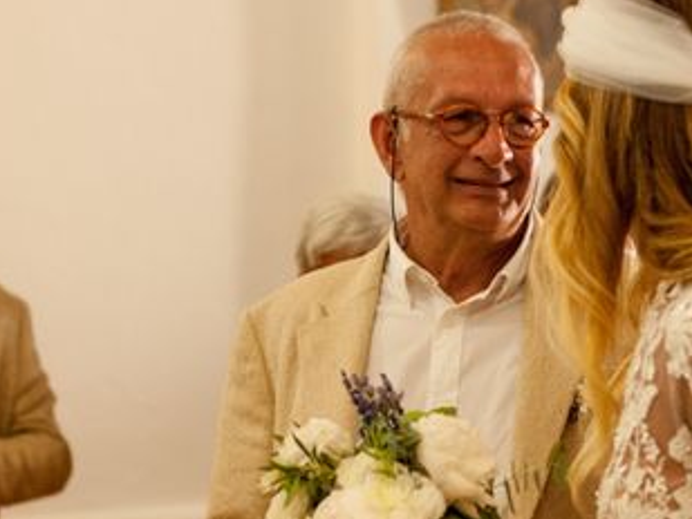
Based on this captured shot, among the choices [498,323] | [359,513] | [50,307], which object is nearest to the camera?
[359,513]

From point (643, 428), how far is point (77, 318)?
358 cm

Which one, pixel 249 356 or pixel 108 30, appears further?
pixel 108 30

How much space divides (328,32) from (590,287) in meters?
3.64

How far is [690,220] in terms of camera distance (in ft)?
8.46

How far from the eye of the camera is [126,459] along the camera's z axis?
19.8 ft

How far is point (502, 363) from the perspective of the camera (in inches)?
136

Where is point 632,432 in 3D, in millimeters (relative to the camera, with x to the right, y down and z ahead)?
(347, 210, 2578)

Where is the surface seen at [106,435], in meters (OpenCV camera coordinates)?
(-0.67, 0.50, 6.01)

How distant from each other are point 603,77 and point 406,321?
1.01 meters

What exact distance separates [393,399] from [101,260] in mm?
3365

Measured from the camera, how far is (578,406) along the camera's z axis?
10.8 ft

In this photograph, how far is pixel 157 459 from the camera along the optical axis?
6087 mm

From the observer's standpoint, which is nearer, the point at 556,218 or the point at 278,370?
the point at 556,218

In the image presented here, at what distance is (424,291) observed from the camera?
3.58 meters

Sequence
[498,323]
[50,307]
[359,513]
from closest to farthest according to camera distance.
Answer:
[359,513] → [498,323] → [50,307]

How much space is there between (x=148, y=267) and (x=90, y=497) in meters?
0.67

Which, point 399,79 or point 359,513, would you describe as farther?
point 399,79

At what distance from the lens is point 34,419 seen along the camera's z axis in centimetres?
525

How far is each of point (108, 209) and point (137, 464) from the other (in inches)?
28.8

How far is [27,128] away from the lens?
585 centimetres

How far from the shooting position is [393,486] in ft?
8.57

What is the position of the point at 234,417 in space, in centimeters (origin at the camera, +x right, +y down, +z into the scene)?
(-19, 26, 357)
